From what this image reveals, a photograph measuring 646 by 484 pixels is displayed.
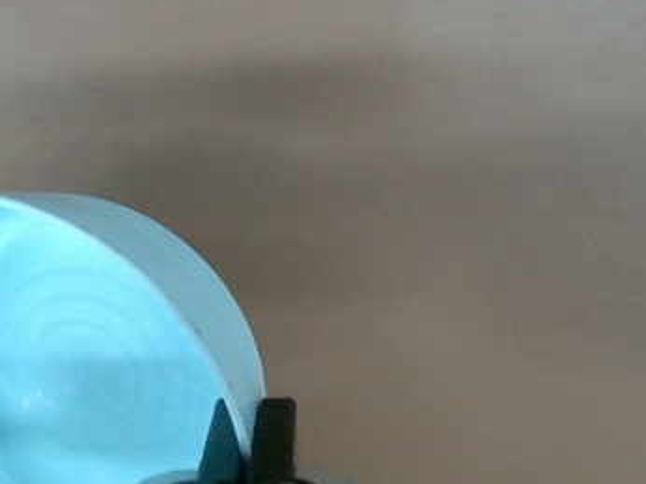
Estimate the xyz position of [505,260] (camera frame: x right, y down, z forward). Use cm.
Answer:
(8.8, 0.8, 35.6)

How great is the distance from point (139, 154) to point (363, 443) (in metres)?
0.194

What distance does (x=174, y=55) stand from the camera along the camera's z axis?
1.160ft

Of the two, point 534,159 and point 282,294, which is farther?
point 282,294

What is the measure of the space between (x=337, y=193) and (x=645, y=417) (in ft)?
0.615

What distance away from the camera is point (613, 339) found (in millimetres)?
358

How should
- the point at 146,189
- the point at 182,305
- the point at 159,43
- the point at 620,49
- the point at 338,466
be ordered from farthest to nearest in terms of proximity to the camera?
the point at 338,466
the point at 146,189
the point at 159,43
the point at 620,49
the point at 182,305

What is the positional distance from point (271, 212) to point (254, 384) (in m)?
0.213

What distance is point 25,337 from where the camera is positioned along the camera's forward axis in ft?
0.652

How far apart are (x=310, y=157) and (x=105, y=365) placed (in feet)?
0.601

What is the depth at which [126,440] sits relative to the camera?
205 mm

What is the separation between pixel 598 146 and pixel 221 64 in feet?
0.602

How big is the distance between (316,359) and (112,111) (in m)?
0.168

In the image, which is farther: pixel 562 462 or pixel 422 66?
pixel 562 462

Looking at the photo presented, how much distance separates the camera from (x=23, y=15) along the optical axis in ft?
1.184

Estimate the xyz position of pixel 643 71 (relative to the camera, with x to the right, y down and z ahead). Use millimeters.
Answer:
(144, -77, 321)

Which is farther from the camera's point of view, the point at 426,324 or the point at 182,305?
the point at 426,324

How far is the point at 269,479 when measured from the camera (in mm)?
129

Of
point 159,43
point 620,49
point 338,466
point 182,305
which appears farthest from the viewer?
point 338,466

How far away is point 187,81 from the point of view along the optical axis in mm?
356

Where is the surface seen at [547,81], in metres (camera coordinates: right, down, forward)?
(0.103, -0.074, 0.329)

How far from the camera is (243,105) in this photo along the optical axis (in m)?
0.355

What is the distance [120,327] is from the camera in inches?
7.67
